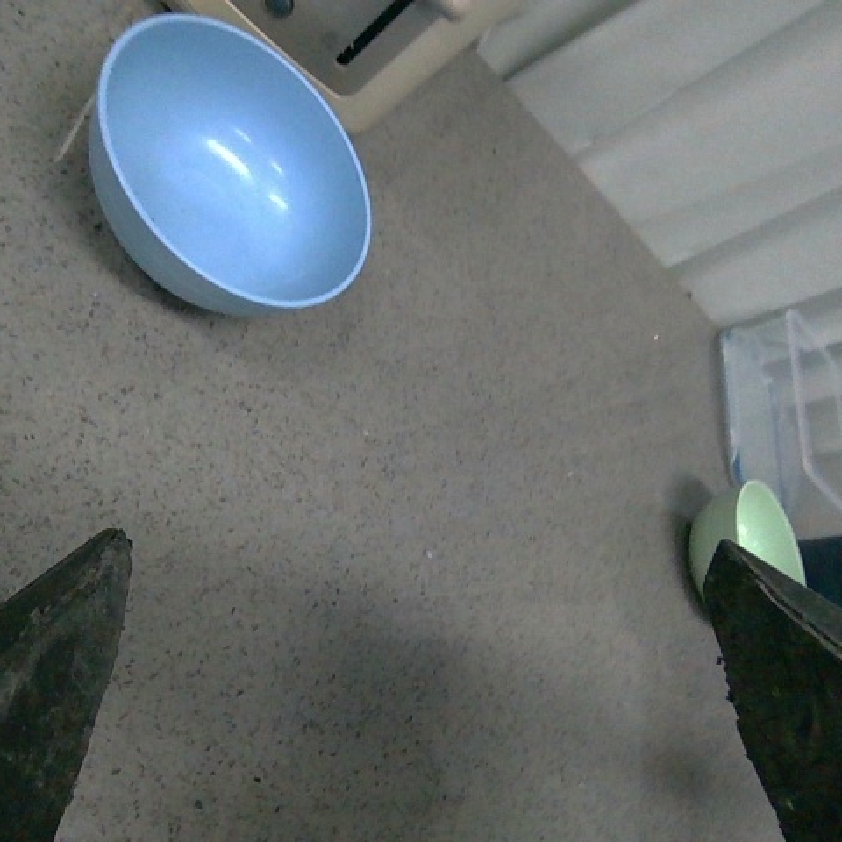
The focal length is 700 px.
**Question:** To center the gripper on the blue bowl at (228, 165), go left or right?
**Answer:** left

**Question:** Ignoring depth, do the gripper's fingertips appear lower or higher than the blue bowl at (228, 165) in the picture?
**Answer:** lower

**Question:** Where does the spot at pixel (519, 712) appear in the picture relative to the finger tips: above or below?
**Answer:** below

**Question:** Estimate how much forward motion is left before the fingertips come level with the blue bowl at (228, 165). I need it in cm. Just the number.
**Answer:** 29.2

